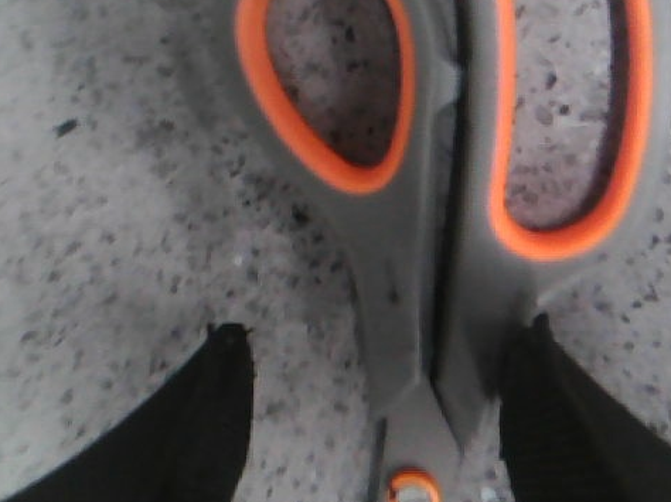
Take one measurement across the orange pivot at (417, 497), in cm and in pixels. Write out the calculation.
True size ≈ 1.1 cm
Endpoints: (387, 497), (440, 497)
Size in the image = 440 - 387 = 53 px
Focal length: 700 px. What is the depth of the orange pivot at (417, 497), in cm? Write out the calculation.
Depth = focal length · true size / size in the image = 700 · 1.1 / 53 = 14.5 cm
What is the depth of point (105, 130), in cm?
14.0
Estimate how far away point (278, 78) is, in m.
0.131
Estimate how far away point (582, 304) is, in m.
0.132
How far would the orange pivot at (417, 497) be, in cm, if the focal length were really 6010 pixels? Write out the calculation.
Depth = focal length · true size / size in the image = 6010 · 1.1 / 53 = 124.7 cm
